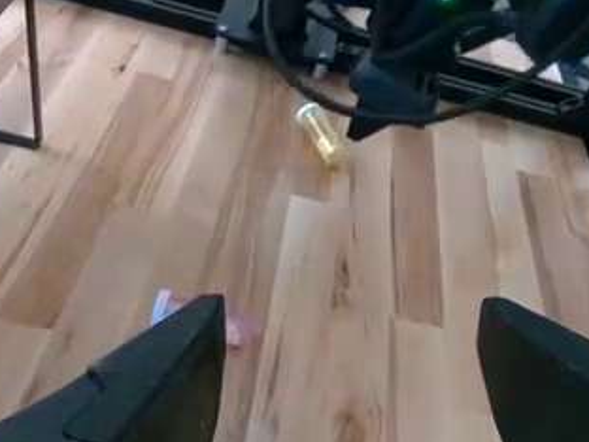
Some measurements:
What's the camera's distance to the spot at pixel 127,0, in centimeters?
63.9
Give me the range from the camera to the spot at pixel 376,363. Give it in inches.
16.6
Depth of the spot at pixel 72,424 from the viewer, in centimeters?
6.3
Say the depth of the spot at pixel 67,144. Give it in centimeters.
49.9
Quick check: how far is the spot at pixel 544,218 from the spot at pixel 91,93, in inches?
16.9
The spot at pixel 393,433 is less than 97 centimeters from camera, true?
yes
